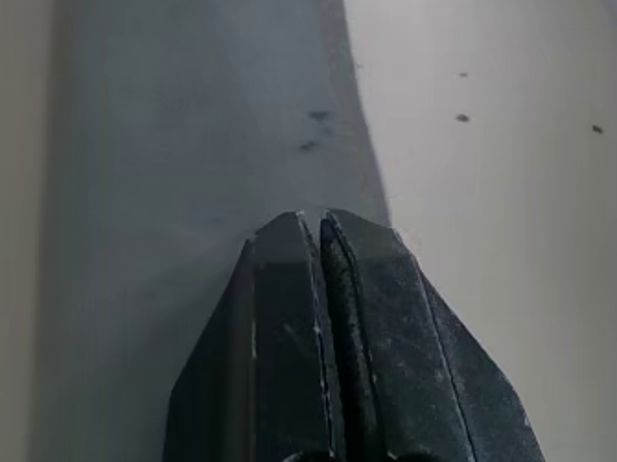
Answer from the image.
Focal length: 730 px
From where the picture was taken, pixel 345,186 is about 11.4 centimeters away.
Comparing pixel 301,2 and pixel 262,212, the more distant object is pixel 301,2.
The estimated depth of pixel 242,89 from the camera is 11.2 centimeters.
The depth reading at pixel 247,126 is 11.0 centimeters.
